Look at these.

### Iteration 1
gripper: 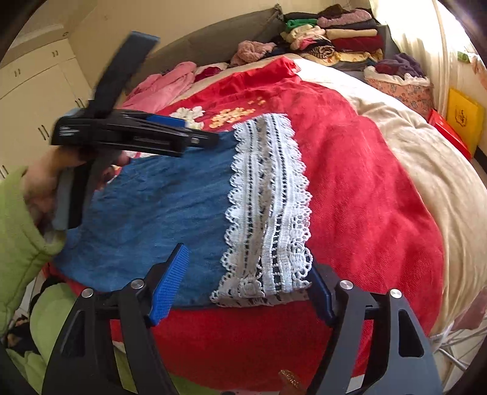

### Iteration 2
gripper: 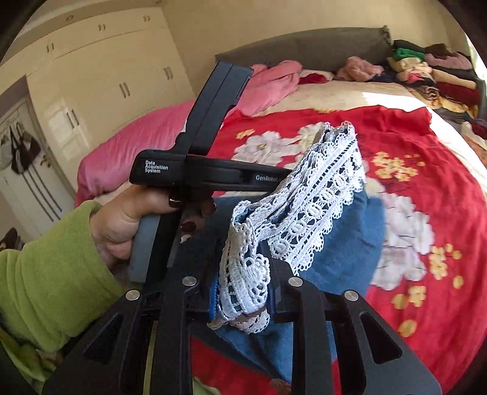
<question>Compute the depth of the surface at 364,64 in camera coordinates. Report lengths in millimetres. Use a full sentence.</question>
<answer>Along the camera's viewing axis, the surface at 364,64 is 1030 mm out.</answer>
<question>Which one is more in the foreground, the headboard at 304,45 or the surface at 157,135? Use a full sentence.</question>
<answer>Checking the headboard at 304,45 against the surface at 157,135, the one with less depth is the surface at 157,135.</answer>
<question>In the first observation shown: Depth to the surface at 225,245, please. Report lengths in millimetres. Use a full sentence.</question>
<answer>The depth at the surface at 225,245 is 135 mm.</answer>
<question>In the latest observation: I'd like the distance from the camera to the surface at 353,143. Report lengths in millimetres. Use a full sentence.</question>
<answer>The distance between the lens and the surface at 353,143 is 145 mm.</answer>
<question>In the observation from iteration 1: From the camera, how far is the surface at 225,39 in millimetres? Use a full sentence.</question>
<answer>Seen from the camera, the surface at 225,39 lies at a depth of 1449 mm.</answer>
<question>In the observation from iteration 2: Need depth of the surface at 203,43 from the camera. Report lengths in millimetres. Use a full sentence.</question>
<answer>Relative to the camera, the surface at 203,43 sits at a depth of 1974 mm.</answer>
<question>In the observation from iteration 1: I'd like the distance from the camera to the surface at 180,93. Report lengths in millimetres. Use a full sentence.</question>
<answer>Seen from the camera, the surface at 180,93 lies at a depth of 1124 mm.</answer>
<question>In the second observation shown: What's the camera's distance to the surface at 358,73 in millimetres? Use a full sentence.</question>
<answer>The depth at the surface at 358,73 is 1059 mm.</answer>
